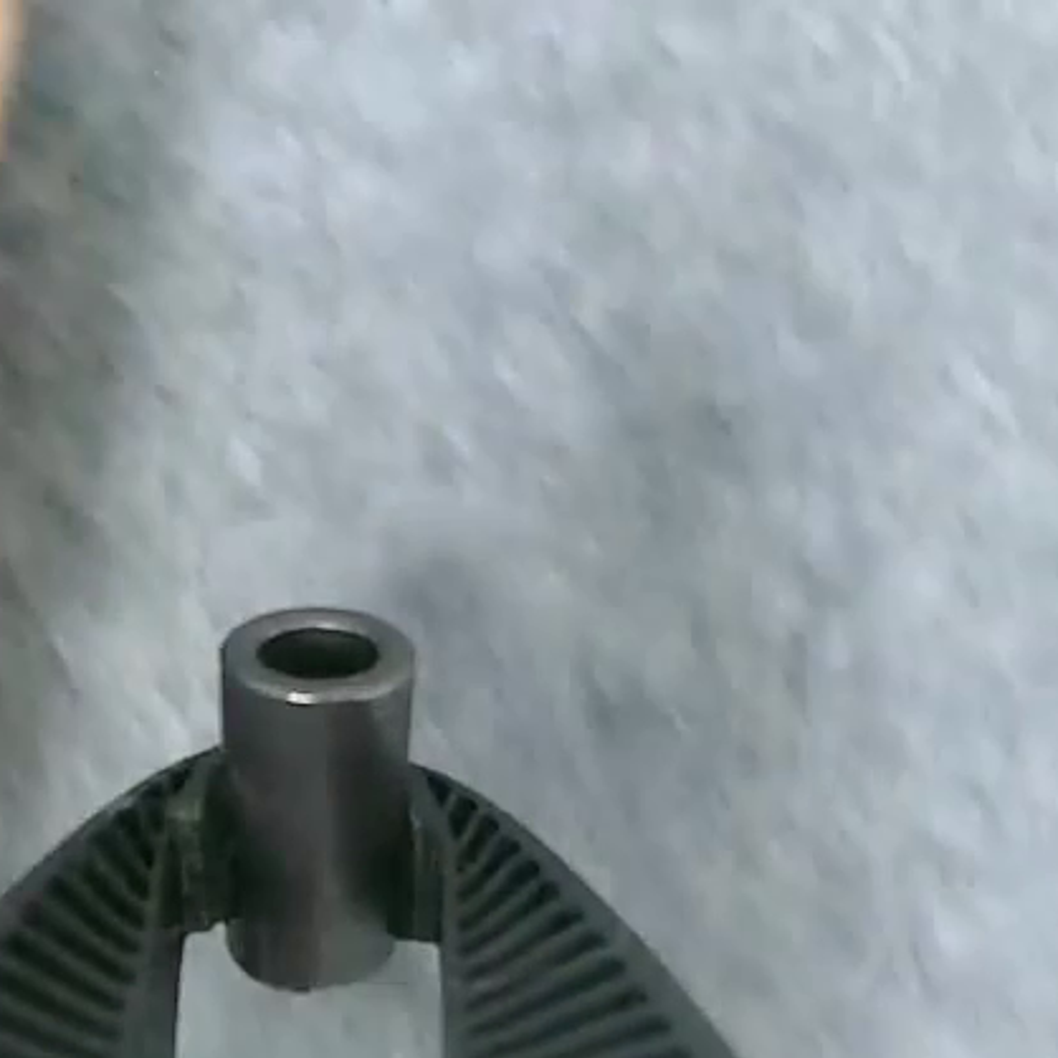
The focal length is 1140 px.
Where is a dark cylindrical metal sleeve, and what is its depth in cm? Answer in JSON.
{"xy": [312, 735], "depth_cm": 10.2}
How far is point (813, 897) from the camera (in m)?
0.17
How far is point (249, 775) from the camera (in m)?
0.11
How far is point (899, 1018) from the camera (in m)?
0.17
